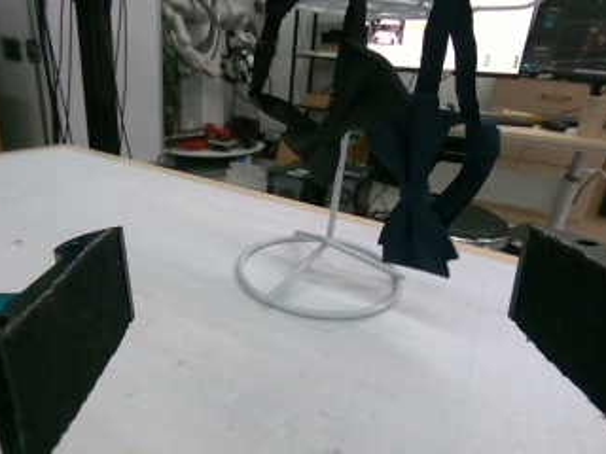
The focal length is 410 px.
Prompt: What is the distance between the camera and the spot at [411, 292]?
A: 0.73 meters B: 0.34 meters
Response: B: 0.34 meters

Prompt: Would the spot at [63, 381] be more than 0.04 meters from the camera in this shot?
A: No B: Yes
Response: B: Yes

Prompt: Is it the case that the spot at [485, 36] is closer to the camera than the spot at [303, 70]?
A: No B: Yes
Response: B: Yes

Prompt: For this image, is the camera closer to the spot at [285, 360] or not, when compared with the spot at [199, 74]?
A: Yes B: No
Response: A: Yes

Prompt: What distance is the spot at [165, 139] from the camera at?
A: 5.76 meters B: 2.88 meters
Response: B: 2.88 meters

